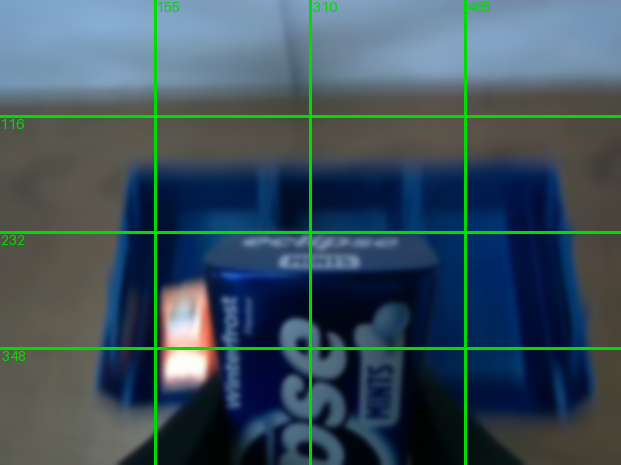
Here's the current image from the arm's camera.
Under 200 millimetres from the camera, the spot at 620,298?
no
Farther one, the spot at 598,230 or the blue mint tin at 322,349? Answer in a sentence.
The spot at 598,230 is the farther one.
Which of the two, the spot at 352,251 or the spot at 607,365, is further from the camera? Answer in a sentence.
The spot at 607,365 is the farther one.
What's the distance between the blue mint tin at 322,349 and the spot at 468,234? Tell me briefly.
319 millimetres or so.
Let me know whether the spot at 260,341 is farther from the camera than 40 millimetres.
yes
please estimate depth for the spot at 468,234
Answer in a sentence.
The depth is 350 millimetres.
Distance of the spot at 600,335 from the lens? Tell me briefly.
319 millimetres, roughly.
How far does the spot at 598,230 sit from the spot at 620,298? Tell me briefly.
60 millimetres or so.
